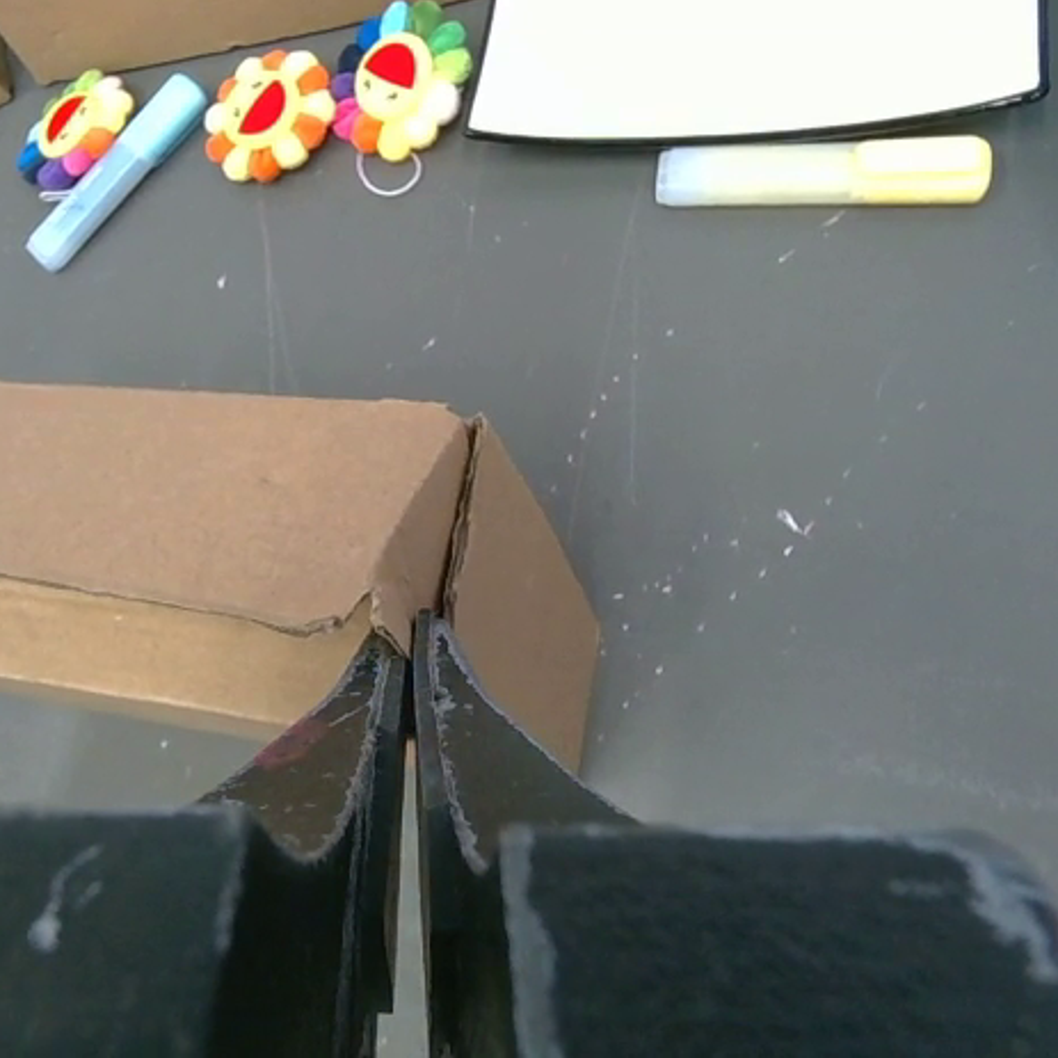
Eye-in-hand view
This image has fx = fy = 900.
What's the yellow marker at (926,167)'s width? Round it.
~0.02 m

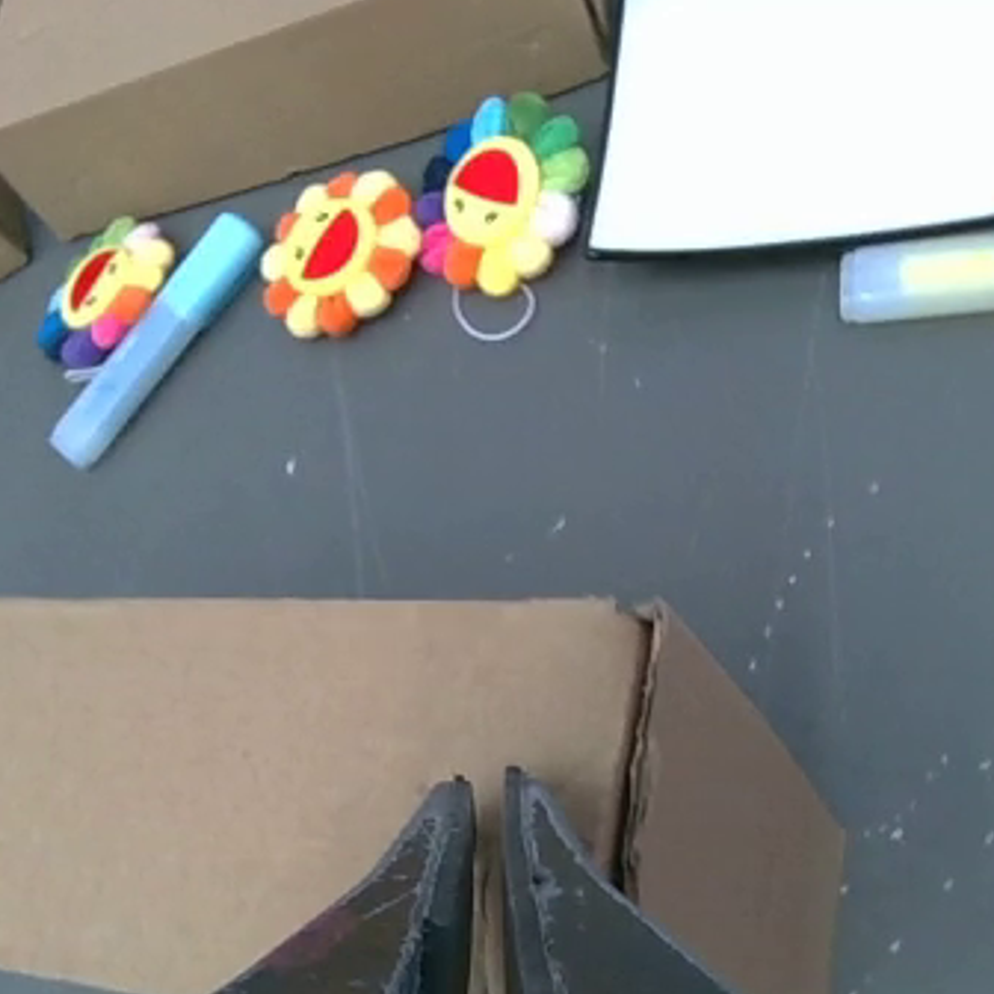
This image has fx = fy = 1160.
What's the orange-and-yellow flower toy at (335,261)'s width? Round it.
~0.07 m

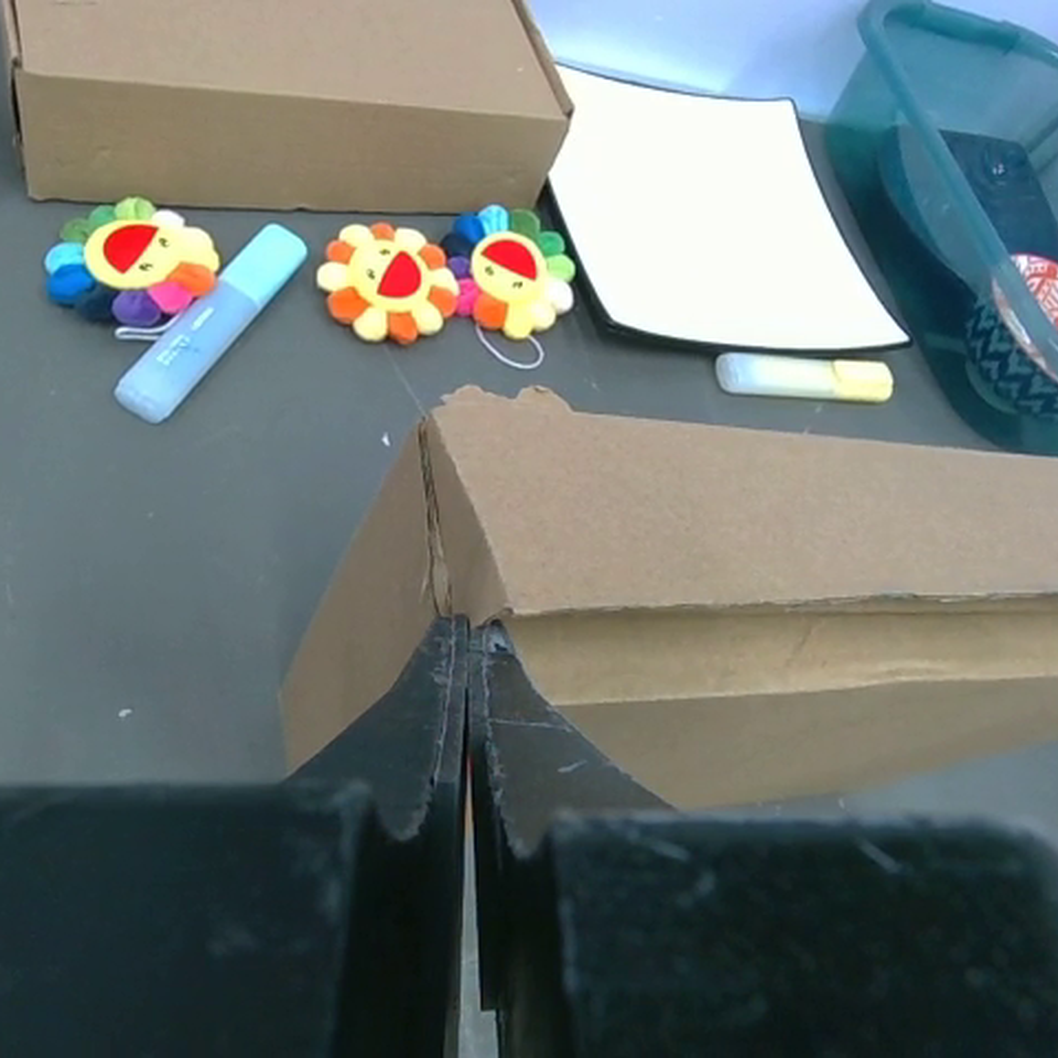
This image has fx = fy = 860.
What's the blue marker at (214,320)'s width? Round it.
~0.02 m

